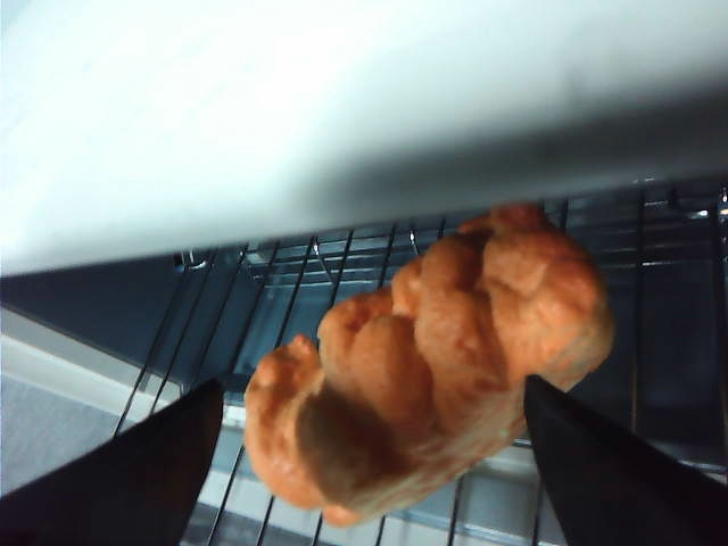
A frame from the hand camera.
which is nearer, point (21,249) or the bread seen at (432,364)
point (21,249)
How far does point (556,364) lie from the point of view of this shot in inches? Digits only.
4.7
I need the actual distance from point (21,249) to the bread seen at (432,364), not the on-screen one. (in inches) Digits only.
3.3
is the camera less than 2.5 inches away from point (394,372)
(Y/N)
N
